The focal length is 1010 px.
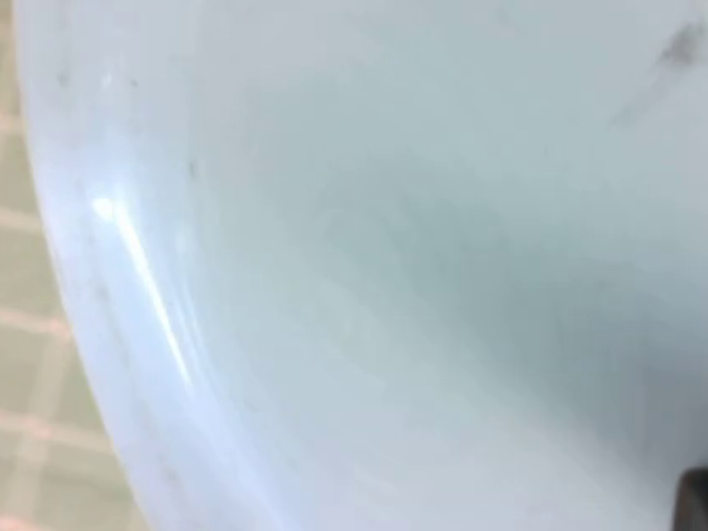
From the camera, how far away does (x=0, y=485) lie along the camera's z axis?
1.390 ft

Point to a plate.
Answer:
[396,268]

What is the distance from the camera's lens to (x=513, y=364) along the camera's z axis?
170 millimetres

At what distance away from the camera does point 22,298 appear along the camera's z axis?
436 millimetres

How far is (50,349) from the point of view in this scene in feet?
1.41

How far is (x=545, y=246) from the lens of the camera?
15.3 cm

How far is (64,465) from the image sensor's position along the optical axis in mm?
421

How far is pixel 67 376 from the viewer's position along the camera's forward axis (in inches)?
16.82
